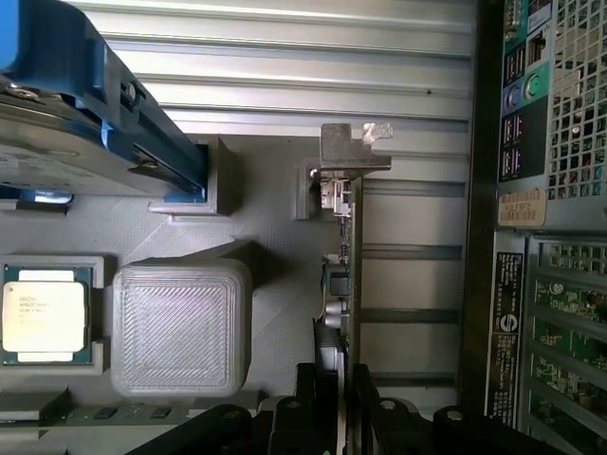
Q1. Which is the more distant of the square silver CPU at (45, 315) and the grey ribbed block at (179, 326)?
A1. the square silver CPU

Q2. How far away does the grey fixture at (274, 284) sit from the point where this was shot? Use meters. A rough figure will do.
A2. 0.22 meters

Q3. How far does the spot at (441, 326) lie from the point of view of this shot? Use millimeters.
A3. 231 millimeters

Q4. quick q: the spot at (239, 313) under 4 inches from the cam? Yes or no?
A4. yes

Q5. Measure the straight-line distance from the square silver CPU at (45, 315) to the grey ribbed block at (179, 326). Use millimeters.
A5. 168 millimeters

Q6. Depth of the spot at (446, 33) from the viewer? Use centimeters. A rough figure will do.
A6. 23 centimeters

